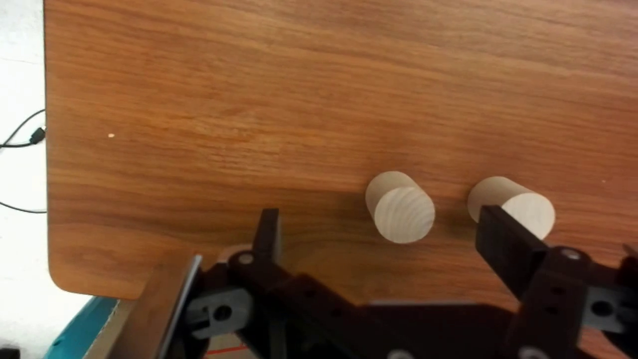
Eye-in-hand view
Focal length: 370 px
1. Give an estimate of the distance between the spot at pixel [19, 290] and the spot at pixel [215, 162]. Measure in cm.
Estimated: 124.9 centimeters.
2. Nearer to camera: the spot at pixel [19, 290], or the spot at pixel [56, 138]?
That's the spot at pixel [56, 138].
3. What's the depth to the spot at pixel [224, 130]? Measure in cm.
I'd estimate 19.3 centimeters.
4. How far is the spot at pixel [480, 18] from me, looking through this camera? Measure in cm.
The depth is 18.0 centimeters.
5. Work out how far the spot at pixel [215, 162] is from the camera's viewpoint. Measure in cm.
Roughly 19.7 centimeters from the viewpoint.
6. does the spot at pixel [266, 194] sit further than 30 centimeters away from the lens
No.
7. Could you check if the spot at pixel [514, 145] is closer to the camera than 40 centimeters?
Yes.
